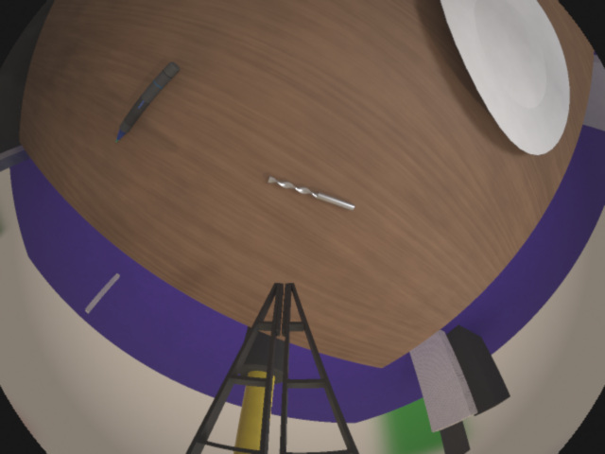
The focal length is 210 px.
- what's the real distance point (443, 370) to the marker @ (147, 97)
(Unit: inches) No need to be exact. Number only.
= 89
- Point (210, 356) is how far from the camera, in inches? No need to be exact. Number only.
= 77
- I'd like to know the distance between point (278, 249) and point (213, 147). (Unit: inches) No need to be exact. Number only.
= 4
- What is the direct line distance between point (452, 295) and point (509, 301), in inches? No need to be exact. Number only.
= 106
